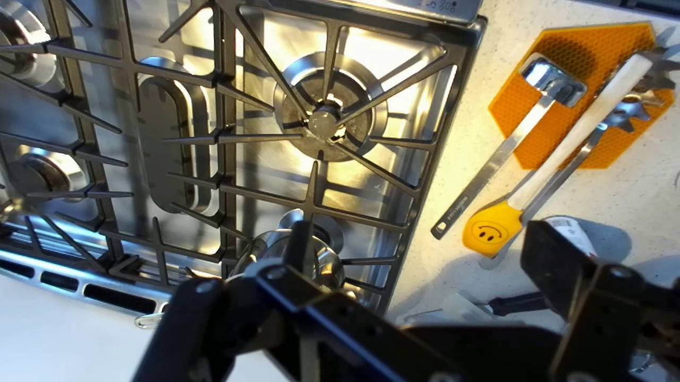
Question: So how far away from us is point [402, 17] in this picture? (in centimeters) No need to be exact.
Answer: 40

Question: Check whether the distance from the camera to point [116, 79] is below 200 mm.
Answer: No

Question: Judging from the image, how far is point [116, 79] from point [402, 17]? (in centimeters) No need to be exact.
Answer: 41

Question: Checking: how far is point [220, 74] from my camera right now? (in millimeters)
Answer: 474

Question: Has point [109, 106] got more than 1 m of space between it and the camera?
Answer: No

